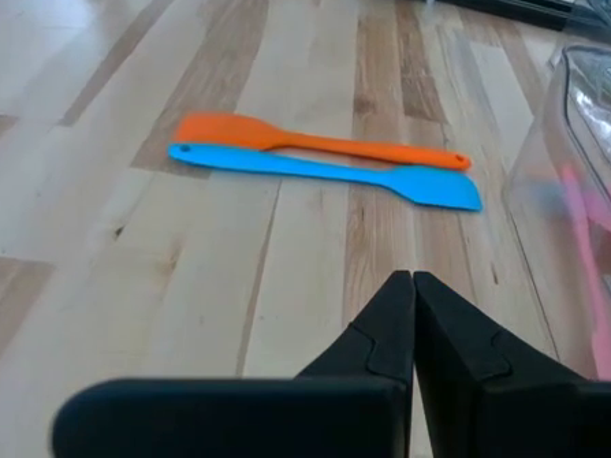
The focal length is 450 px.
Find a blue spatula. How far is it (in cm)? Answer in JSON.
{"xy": [330, 171], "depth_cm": 30.2}
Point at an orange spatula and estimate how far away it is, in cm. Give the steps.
Pixel: (323, 140)
Edges: (179, 125), (465, 154)
Size in the image = √((465 − 179)² + (154 − 125)²) = 287 px
Actual size ≈ 20.8 cm
Depth = focal length × actual size ÷ size in the image = 450 × 20.8 ÷ 287 = 32.6 cm
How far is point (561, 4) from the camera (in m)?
0.641
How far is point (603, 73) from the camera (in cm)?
30.0
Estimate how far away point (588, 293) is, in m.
0.285
